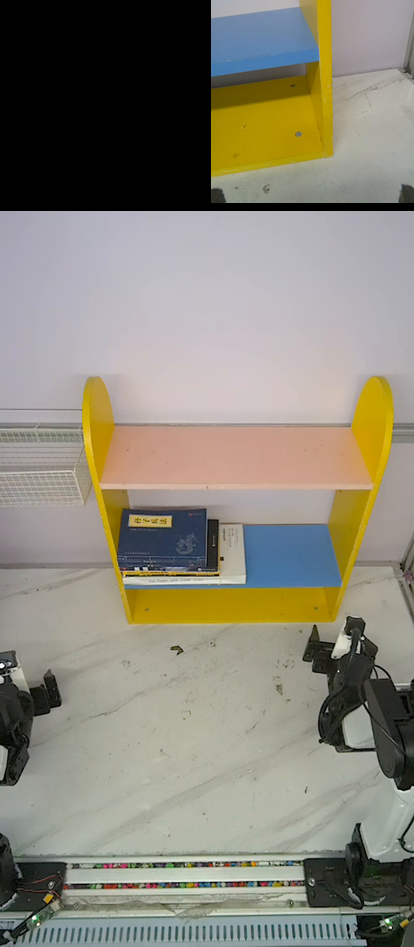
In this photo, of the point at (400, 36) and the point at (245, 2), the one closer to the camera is the point at (245, 2).
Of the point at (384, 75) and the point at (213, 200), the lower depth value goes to the point at (213, 200).
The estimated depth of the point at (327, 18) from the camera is 15 cm.
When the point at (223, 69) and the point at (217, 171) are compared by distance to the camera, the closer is the point at (223, 69).
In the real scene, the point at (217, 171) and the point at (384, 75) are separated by 36 cm, point to point.
